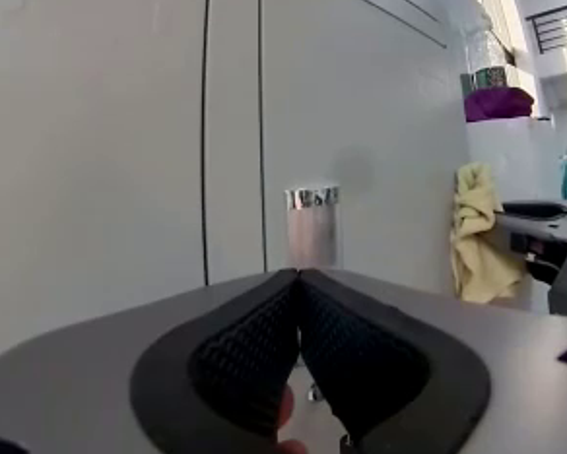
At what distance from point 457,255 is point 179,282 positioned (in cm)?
27.7

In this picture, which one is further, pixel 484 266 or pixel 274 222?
pixel 484 266

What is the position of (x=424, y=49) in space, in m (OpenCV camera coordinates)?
(0.145, -0.170, 0.238)

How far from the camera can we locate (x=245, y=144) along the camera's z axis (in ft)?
0.452

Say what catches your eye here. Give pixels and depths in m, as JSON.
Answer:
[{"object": "yellow cloth", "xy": [482, 235], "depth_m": 0.271}]

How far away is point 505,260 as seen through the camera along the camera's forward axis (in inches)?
10.40

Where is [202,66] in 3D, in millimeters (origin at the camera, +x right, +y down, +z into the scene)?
(-38, -71, 117)

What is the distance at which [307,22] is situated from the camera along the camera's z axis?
14.8 cm

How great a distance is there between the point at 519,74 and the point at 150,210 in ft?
18.553

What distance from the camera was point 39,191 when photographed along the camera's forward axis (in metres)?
0.091

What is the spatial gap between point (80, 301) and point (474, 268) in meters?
0.321

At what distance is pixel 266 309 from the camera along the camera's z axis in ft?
0.315

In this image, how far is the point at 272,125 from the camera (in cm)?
14.5

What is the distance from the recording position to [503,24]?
3333 millimetres

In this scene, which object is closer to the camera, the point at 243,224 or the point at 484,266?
the point at 243,224

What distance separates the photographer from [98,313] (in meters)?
0.110

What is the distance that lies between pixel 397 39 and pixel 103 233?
25.6 cm

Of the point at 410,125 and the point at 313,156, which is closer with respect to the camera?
the point at 313,156
